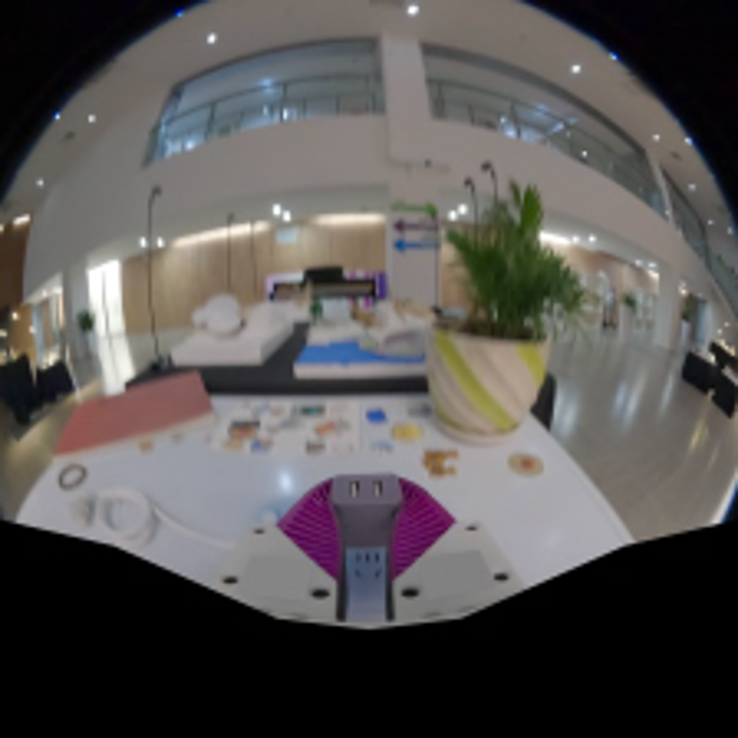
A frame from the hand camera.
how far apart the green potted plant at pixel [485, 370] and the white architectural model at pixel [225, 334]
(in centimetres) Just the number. 81.8
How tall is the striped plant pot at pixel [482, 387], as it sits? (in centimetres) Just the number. 14.8
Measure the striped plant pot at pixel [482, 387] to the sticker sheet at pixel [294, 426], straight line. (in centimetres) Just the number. 27.7
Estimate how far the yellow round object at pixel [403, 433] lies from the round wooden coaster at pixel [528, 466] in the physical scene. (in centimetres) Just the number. 18.5
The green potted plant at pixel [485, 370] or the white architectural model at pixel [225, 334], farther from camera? white architectural model
